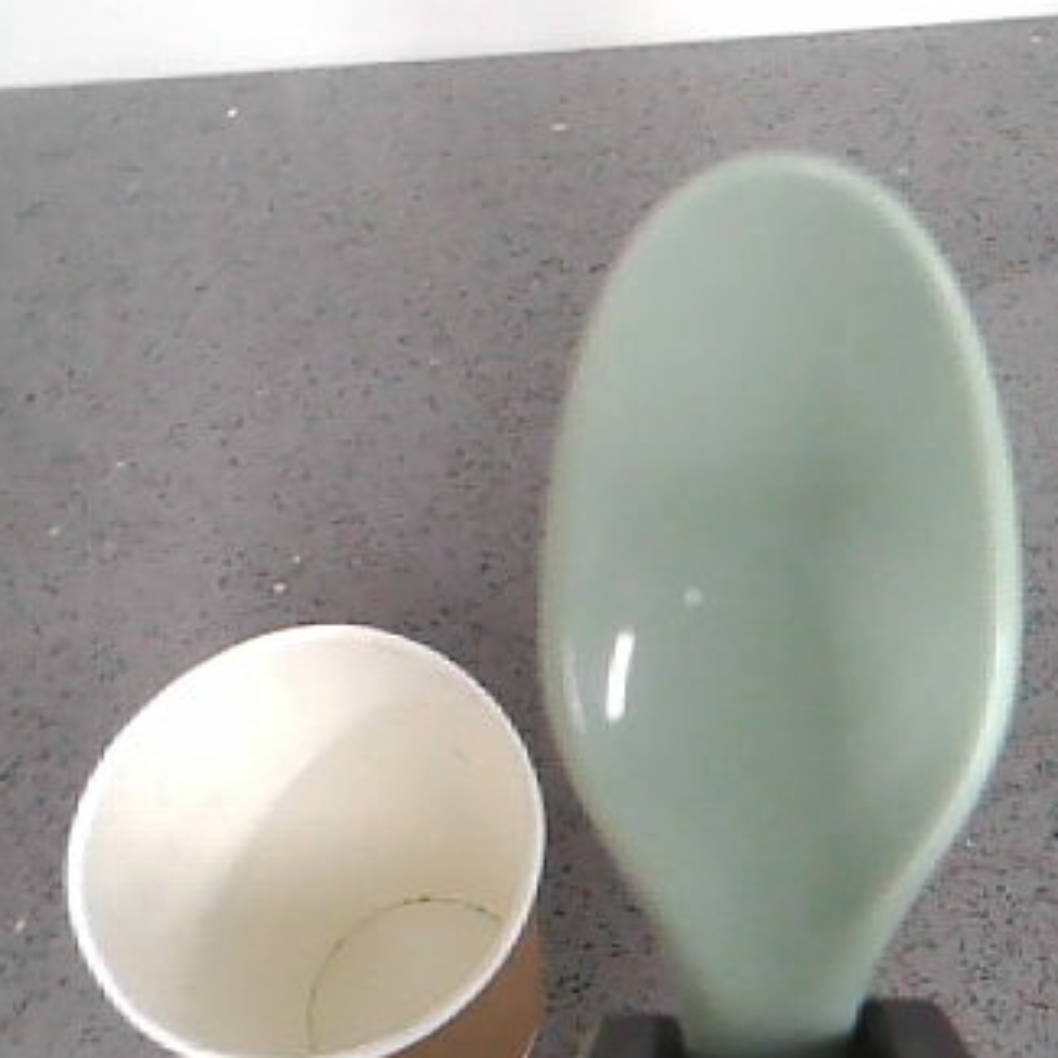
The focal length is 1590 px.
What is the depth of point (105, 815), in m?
0.31
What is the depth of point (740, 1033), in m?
0.12
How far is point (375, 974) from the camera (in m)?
0.42
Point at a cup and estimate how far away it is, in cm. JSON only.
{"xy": [307, 838], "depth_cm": 37.9}
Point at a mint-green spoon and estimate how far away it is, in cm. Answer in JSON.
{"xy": [782, 529], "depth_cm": 12.3}
